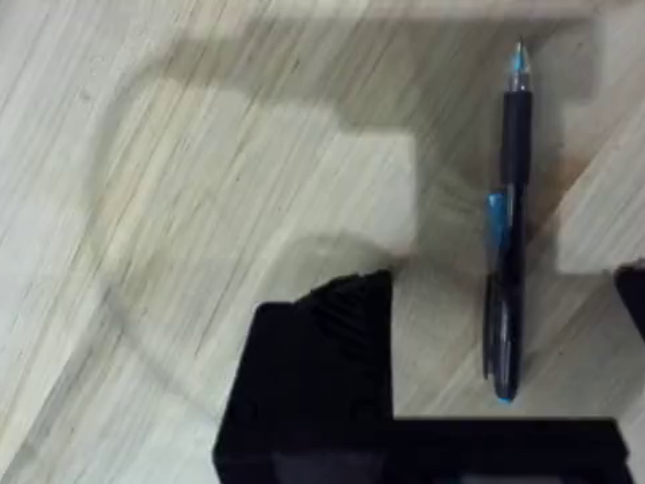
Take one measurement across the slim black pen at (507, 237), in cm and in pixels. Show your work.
True size ≈ 14.3 cm
Endpoints: (499, 396), (517, 46)
Size in pixels = √((517 - 499)² + (396 - 46)²) = 350 px
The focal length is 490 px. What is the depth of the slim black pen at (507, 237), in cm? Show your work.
Distance = focal length × true size / size in pixels = 490 × 14.3 / 350 = 20.0 cm
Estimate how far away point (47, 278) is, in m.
0.21
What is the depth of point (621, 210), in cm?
20.1
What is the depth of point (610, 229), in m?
0.20
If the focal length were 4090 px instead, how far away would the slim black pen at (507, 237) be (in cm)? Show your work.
Distance = focal length × true size / size in pixels = 4090 × 14.3 / 350 = 167.1 cm
